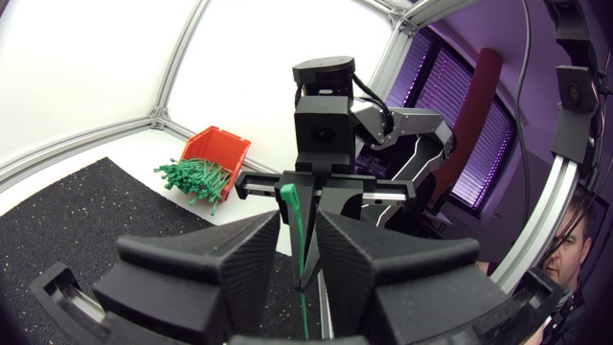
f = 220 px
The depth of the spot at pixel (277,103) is 0.746 m.
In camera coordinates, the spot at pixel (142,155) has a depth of 0.521 m.
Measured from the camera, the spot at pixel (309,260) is 0.128 m away.
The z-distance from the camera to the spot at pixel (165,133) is 0.727 m.
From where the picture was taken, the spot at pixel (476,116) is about 1.729 m away.
